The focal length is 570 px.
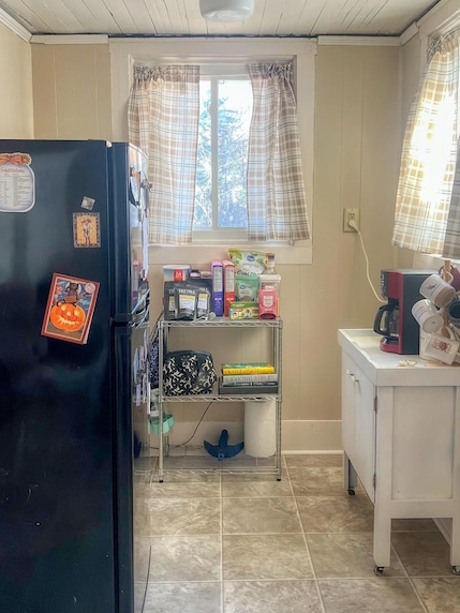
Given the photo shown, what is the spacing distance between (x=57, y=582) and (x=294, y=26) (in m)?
2.66

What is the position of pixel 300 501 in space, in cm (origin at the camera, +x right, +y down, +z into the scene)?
(34, 94, 281)

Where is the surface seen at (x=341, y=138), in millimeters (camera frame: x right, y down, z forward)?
(619, -932, 3102)

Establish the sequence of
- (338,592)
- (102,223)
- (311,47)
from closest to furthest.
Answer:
(102,223)
(338,592)
(311,47)

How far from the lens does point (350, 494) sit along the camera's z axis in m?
2.86

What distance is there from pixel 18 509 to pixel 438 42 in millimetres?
2459

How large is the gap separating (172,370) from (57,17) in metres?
1.84

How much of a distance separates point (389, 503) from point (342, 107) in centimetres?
203

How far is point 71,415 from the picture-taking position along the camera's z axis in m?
1.77

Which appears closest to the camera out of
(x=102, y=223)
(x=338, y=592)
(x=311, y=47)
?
(x=102, y=223)

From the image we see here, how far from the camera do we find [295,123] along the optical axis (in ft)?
9.94

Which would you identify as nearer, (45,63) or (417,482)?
(417,482)

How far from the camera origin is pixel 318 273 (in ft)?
10.5

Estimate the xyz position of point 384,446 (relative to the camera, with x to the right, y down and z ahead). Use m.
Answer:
(0.59, 0.53, 2.18)

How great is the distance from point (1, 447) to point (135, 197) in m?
0.87

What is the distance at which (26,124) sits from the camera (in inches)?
117

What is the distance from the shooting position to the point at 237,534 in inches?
99.7

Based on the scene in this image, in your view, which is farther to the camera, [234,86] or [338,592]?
[234,86]

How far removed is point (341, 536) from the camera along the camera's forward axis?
2.51m

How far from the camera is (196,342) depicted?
324 cm

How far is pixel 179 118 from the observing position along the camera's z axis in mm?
3067

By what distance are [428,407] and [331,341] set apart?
3.69 feet

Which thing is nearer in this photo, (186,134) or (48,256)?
(48,256)
